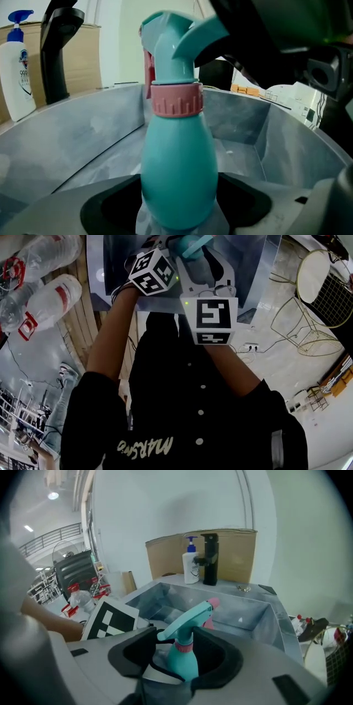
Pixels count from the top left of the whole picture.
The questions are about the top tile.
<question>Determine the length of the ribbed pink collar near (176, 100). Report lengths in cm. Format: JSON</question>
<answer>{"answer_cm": 2.8}</answer>
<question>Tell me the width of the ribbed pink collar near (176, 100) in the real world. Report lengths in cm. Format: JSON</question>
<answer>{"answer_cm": 1.6}</answer>
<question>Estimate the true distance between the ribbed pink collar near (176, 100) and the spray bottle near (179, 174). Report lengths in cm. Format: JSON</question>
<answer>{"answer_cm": 4.0}</answer>
